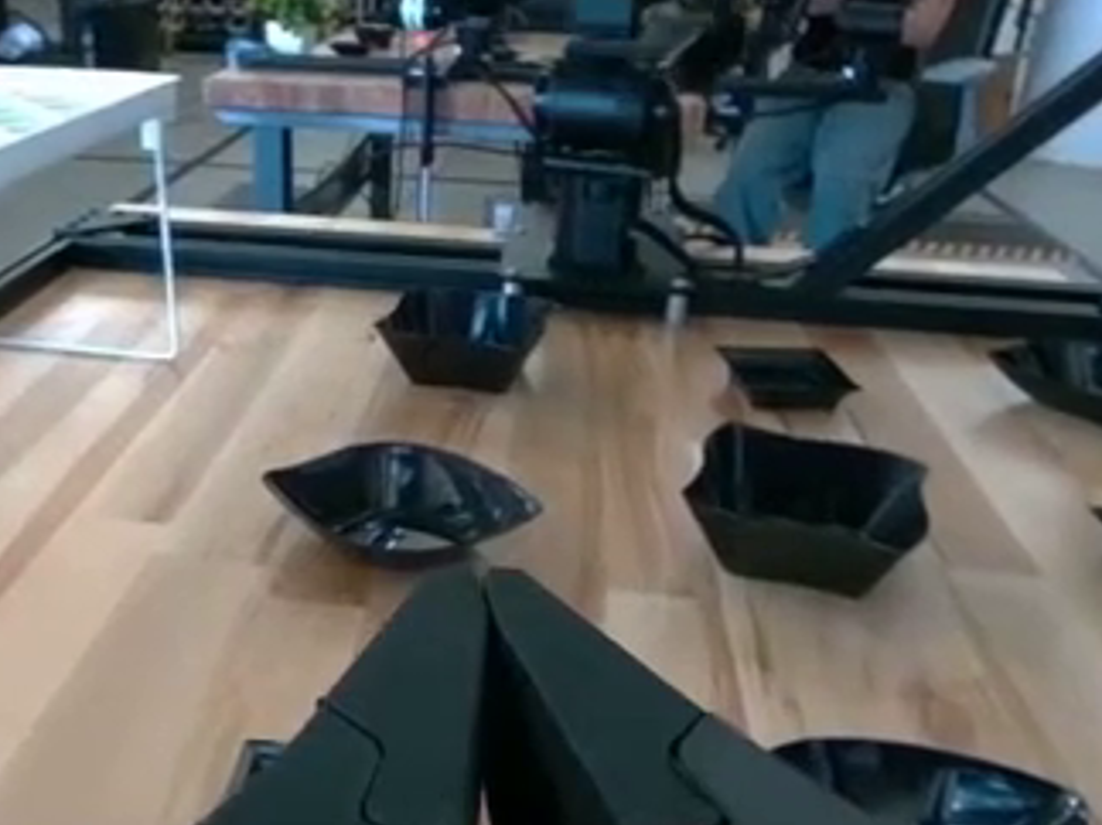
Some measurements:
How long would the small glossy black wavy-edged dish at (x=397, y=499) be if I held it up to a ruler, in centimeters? About 10.5 cm
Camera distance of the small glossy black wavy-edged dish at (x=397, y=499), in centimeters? About 46.7 cm
